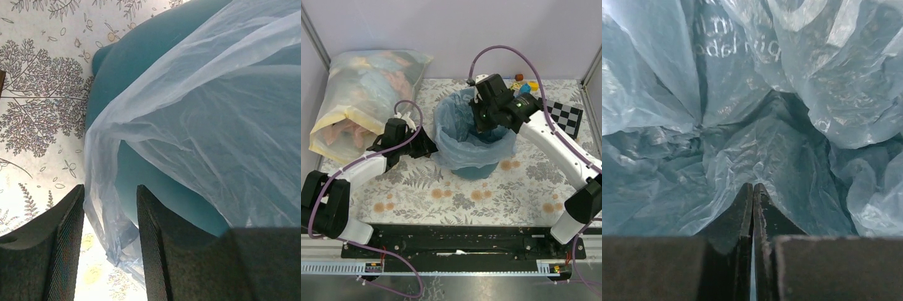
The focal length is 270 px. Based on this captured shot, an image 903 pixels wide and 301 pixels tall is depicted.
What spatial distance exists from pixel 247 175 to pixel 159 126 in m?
0.046

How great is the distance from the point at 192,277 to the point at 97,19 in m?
0.243

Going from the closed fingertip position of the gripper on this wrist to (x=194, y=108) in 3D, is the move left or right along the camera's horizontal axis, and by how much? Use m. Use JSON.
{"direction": "right", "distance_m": 0.042}

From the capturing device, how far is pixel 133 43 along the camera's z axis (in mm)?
186

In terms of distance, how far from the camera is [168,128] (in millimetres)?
137

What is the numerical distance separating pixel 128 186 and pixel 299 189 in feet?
0.284

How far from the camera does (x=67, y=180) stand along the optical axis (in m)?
0.234

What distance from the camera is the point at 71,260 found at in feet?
0.322

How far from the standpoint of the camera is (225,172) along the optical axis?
0.131 metres

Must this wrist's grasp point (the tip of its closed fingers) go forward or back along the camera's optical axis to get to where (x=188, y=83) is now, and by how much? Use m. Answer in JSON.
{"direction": "back", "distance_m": 0.025}

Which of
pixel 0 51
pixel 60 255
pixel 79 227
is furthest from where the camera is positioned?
pixel 0 51

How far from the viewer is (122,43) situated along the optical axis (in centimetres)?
19.9

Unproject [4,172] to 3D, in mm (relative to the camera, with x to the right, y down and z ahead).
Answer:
(-110, 16, 190)

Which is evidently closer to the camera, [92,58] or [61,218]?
[61,218]

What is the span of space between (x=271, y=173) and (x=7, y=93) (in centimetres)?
17.7

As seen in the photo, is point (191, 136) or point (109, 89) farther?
point (109, 89)

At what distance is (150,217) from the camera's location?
99 millimetres

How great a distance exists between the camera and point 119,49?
0.195 m

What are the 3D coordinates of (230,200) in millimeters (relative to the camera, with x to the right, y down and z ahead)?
(37, 24, 133)

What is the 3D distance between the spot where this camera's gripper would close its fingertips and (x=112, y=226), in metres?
0.024

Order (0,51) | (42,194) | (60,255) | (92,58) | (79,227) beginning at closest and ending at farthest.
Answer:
(60,255)
(79,227)
(0,51)
(42,194)
(92,58)

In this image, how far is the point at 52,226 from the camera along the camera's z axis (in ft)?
0.273

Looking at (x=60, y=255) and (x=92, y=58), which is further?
(x=92, y=58)

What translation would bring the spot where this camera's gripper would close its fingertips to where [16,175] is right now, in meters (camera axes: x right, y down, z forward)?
(-0.083, -0.001, 0.050)

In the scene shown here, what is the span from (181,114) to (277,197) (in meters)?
0.056

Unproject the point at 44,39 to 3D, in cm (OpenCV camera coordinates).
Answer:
(-8.4, -8.8, 20.4)
